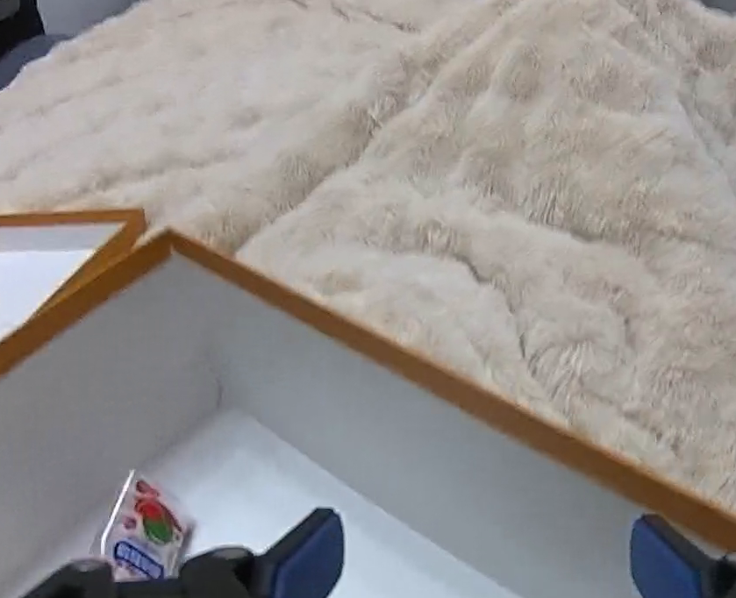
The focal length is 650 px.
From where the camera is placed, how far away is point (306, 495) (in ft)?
1.023

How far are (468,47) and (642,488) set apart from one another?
479 millimetres

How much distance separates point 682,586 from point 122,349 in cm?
27.8

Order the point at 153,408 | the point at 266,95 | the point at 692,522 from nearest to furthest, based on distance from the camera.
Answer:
the point at 692,522 → the point at 153,408 → the point at 266,95

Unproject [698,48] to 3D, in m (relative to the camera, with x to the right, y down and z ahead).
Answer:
(0.290, -0.240, 0.513)

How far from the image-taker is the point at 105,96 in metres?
0.975

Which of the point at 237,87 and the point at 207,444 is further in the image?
the point at 237,87

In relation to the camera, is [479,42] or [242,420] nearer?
[242,420]

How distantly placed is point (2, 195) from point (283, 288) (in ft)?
2.436

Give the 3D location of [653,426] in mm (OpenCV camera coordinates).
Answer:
(146, 65, 308)

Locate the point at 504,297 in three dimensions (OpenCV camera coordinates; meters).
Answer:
(0.080, -0.001, 0.377)

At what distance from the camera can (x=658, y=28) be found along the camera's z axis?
1.641 ft

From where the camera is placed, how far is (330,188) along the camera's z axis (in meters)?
0.532

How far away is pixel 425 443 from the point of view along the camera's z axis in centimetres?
24.1

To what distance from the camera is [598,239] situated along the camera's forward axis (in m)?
0.390

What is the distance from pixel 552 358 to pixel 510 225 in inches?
4.38

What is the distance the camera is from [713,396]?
0.303m

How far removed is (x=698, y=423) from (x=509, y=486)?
0.147 metres

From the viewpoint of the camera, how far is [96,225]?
2.123ft

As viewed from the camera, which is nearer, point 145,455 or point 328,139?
point 145,455

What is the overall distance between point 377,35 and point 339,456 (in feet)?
2.795

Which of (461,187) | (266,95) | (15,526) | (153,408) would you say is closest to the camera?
(15,526)

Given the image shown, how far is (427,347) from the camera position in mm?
341
